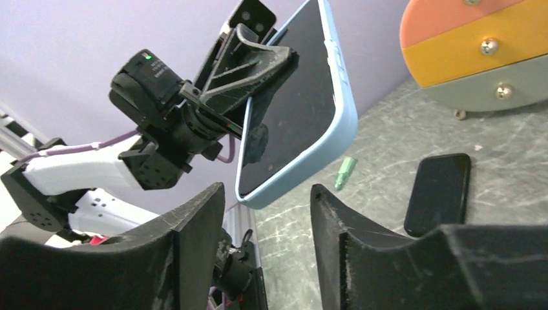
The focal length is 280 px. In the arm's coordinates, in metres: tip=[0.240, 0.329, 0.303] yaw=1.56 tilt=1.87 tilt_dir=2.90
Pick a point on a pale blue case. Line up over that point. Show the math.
Pale blue case: pixel (329, 146)
Spot straight below the gripper: (268, 188)
Gap right in the picture ≈ 0.043 m
Gap up in the picture ≈ -0.027 m (measured in the arm's xy plane; from this camera angle, the point appears above the landing spot)
Picture right, in the arm's axes = (cos(yaw), sin(yaw)) = (cos(1.56), sin(1.56)) = (0.011, 1.000)
Picture up, in the arm's axes = (-sin(yaw), cos(yaw)) = (-1.000, 0.011)
Move = gap right × picture right + gap up × picture up = 0.043 × (0.011, 1.000) + (-0.027) × (-1.000, 0.011) = (0.027, 0.043) m
Goal = tip + move = (0.240, 0.329) + (0.027, 0.043) = (0.267, 0.372) m
Distance to move = √(0.027² + 0.043²) = 0.051 m
Lined up before the move (within 0.02 m)? 0.051 ≥ 0.02, so no
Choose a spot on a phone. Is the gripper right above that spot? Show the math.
Phone: pixel (436, 208)
Spot straight below the gripper: (268, 188)
Gap right in the picture ≈ 0.084 m
Gap up in the picture ≈ 0.194 m (measured in the arm's xy plane; from this camera angle, the point appears below the landing spot)
Picture right, in the arm's axes = (cos(yaw), sin(yaw)) = (cos(1.56), sin(1.56)) = (0.011, 1.000)
Picture up, in the arm's axes = (-sin(yaw), cos(yaw)) = (-1.000, 0.011)
Move = gap right × picture right + gap up × picture up = 0.084 × (0.011, 1.000) + 0.194 × (-1.000, 0.011) = (-0.193, 0.086) m
Goal = tip + move = (0.240, 0.329) + (-0.193, 0.086) = (0.047, 0.415) m
Distance to move = √((-0.193)² + 0.086²) = 0.211 m
Lined up (within 0.02 m)? 0.211 ≥ 0.02, so no
